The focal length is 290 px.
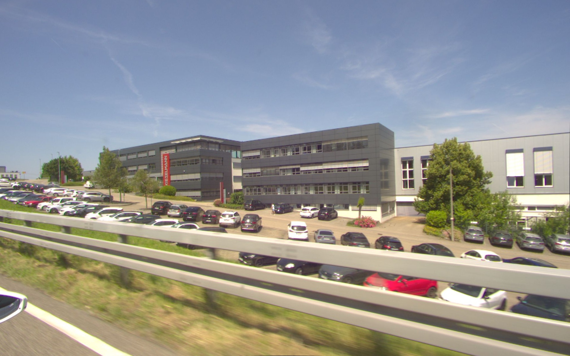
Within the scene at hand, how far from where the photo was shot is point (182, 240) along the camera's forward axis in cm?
2185

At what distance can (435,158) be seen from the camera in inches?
1635

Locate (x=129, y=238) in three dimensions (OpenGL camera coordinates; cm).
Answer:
(-252, -86, -472)

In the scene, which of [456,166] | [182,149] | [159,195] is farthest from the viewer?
[182,149]

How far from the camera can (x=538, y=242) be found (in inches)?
1110

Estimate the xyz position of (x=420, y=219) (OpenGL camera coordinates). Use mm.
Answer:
(21072, -5429, -45429)

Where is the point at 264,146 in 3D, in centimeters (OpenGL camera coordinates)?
(-376, 649, -5321)

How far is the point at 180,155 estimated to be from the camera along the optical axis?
66700mm

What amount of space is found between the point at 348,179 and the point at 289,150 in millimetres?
11894

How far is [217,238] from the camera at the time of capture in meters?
23.2

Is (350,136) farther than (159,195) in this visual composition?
No

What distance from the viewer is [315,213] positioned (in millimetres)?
43376

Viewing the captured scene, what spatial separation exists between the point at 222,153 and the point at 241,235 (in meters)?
42.4

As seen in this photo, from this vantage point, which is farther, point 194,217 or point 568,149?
point 568,149

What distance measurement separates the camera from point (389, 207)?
4626cm

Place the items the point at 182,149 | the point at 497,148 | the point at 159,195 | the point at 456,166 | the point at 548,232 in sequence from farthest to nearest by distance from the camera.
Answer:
the point at 182,149 → the point at 159,195 → the point at 497,148 → the point at 456,166 → the point at 548,232

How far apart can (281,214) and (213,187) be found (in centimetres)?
2570

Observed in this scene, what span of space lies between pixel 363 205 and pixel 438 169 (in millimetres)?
11063

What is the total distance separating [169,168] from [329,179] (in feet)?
134

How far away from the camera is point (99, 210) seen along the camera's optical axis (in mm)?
30369

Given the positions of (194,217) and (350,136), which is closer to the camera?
(194,217)

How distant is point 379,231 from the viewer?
117ft

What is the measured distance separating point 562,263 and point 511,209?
10.3 meters
